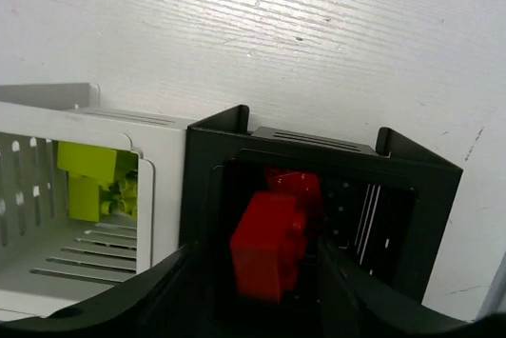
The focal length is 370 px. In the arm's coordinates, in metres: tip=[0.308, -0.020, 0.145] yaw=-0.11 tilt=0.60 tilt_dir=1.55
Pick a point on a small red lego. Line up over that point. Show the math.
Small red lego: pixel (268, 243)
Where the gripper would land: (262, 245)
Offset right in the picture ≈ 0.002 m
Offset up in the picture ≈ 0.000 m
Picture right, in the arm's axes = (cos(yaw), sin(yaw)) = (cos(-0.11), sin(-0.11)) = (0.994, -0.110)
Picture up, in the arm's axes = (-sin(yaw), cos(yaw)) = (0.110, 0.994)
Move = offset right × picture right + offset up × picture up = 0.002 × (0.994, -0.110) + 0.000 × (0.110, 0.994) = (0.002, 0.000) m
New position = tip + move = (0.308, -0.020) + (0.002, 0.000) = (0.310, -0.020) m
Length of the move = √(0.002² + 0.000²) = 0.002 m
Lined up before the move (within 0.02 m)? 0.002 < 0.02, so yes
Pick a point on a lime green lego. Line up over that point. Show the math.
Lime green lego: pixel (107, 165)
Where the gripper would land: (262, 245)
Offset right in the picture ≈ -0.090 m
Offset up in the picture ≈ 0.020 m
Picture right, in the arm's axes = (cos(yaw), sin(yaw)) = (cos(-0.11), sin(-0.11)) = (0.994, -0.110)
Picture up, in the arm's axes = (-sin(yaw), cos(yaw)) = (0.110, 0.994)
Move = offset right × picture right + offset up × picture up = -0.090 × (0.994, -0.110) + 0.020 × (0.110, 0.994) = (-0.087, 0.030) m
New position = tip + move = (0.308, -0.020) + (-0.087, 0.030) = (0.221, 0.010) m
Length of the move = √((-0.087)² + 0.030²) = 0.092 m
Lined up before the move (within 0.02 m)? 0.092 ≥ 0.02, so no
